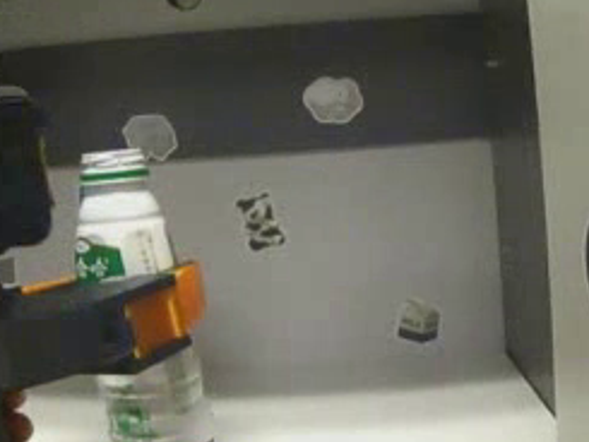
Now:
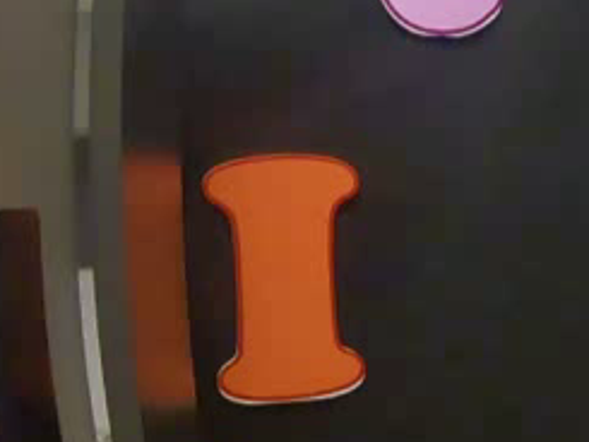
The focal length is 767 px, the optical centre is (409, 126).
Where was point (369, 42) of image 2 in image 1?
out of view
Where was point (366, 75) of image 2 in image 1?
out of view
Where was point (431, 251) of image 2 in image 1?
out of view
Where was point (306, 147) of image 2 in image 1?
hidden
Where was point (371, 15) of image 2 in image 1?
out of view
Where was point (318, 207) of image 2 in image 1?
out of view
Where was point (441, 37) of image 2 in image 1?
out of view
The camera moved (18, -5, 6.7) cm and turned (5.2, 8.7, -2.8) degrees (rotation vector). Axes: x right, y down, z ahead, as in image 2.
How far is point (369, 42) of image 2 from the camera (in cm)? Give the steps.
In image 1: out of view, so can't triangulate
Depth by eye ≈ 89.5 cm
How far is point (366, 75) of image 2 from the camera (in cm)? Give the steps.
In image 1: out of view, so can't triangulate
Depth by eye ≈ 88.9 cm
